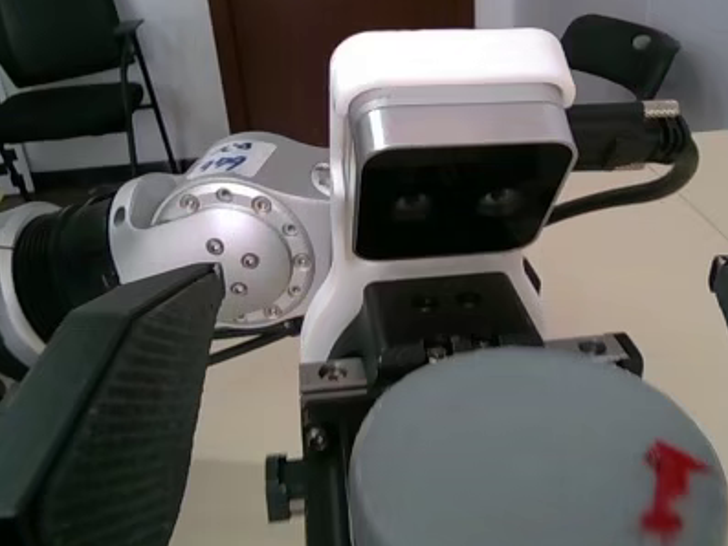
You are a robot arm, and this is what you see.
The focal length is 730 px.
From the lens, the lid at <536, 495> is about 0.076 m away.
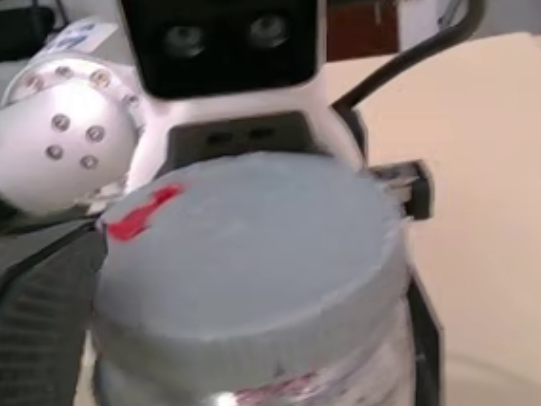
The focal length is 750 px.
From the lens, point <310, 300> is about 0.096 m away.
